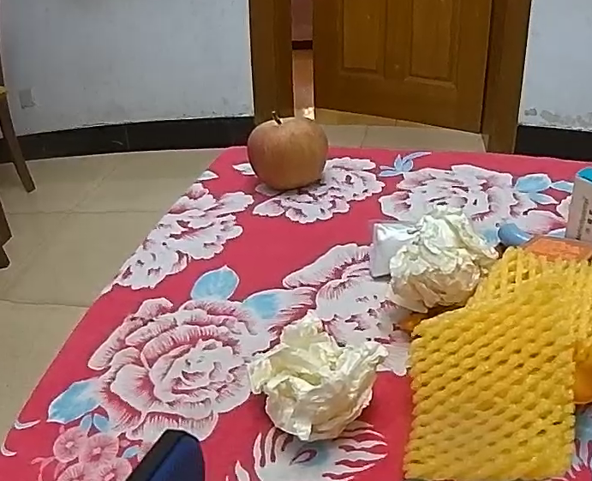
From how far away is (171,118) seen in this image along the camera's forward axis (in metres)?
2.060

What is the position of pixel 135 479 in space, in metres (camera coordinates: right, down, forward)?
(-0.033, 0.044, 0.091)

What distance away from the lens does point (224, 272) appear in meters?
0.370

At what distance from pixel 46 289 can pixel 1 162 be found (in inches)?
50.93

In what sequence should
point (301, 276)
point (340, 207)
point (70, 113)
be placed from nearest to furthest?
point (301, 276) → point (340, 207) → point (70, 113)

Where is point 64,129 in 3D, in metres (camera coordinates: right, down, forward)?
(-1.058, -0.499, 2.170)

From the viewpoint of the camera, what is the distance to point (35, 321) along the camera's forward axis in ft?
4.169

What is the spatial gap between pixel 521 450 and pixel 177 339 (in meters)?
0.210

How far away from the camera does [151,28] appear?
1.869 metres

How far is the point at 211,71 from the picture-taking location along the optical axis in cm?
193.0

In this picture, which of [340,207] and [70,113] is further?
[70,113]

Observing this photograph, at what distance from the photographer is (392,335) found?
296mm

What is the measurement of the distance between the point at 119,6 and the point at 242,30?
524 mm

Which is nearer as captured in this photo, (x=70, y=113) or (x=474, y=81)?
(x=474, y=81)

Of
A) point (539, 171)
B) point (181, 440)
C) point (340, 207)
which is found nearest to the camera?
point (181, 440)

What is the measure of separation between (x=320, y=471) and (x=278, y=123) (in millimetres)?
310

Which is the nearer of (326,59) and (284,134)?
(284,134)

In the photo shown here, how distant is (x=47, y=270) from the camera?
147.4 centimetres

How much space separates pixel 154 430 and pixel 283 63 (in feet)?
6.165

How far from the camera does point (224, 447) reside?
23.9 cm

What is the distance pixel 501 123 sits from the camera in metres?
1.811

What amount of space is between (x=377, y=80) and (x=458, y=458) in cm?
214.6

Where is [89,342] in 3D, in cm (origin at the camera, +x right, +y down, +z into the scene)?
(-13.5, 6.1, 31.5)
